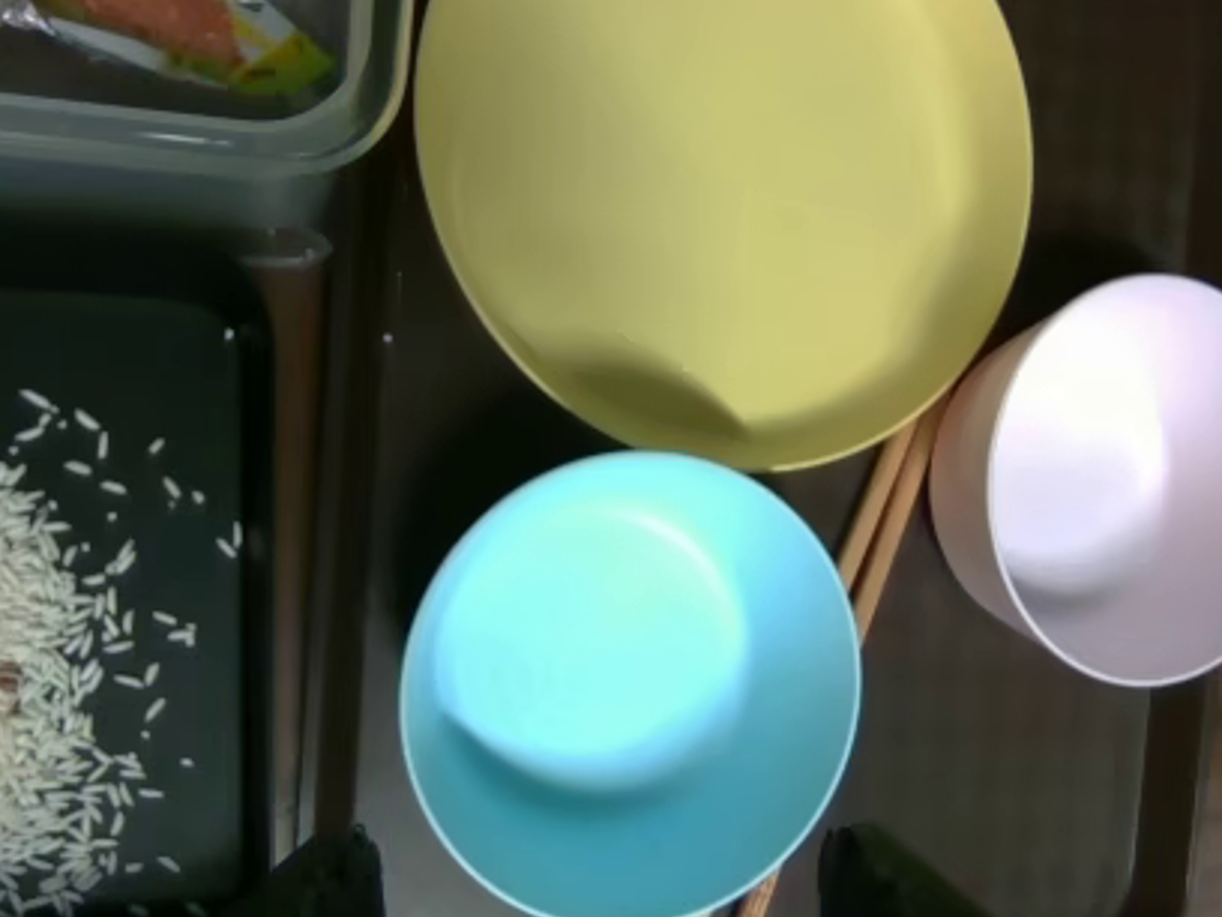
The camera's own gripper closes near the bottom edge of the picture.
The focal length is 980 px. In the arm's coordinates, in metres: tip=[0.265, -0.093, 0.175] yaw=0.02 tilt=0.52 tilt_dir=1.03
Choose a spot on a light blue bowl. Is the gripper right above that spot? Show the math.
Light blue bowl: at (630, 675)
Going straight down, the gripper lands at: (412, 653)
Error right in the image ≈ 0.067 m
Error up in the image ≈ -0.013 m
Image right, in the arm's axes = (cos(yaw), sin(yaw)) = (cos(0.02), sin(0.02)) = (1.000, 0.020)
Image up, in the arm's axes = (-sin(yaw), cos(yaw)) = (-0.020, 1.000)
Move = error right · image right + error up · image up = 0.067 · (1.000, 0.020) + (-0.013) · (-0.020, 1.000) = (0.067, -0.012) m
Goal = tip + move = (0.265, -0.093) + (0.067, -0.012) = (0.332, -0.105) m
Distance to move = √(0.067² + (-0.012)²) = 0.068 m
Lined up (within 0.02 m)? 0.068 ≥ 0.02, so no
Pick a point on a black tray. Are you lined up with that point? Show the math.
Black tray: at (1028, 768)
Going straight down, the gripper lands at: (412, 653)
Error right in the image ≈ 0.210 m
Error up in the image ≈ -0.051 m
Image right, in the arm's axes = (cos(yaw), sin(yaw)) = (cos(0.02), sin(0.02)) = (1.000, 0.020)
Image up, in the arm's axes = (-sin(yaw), cos(yaw)) = (-0.020, 1.000)
Move = error right · image right + error up · image up = 0.210 · (1.000, 0.020) + (-0.051) · (-0.020, 1.000) = (0.211, -0.047) m
Goal = tip + move = (0.265, -0.093) + (0.211, -0.047) = (0.476, -0.140) m
Distance to move = √(0.211² + (-0.047)²) = 0.216 m
Lined up (within 0.02 m)? 0.216 ≥ 0.02, so no
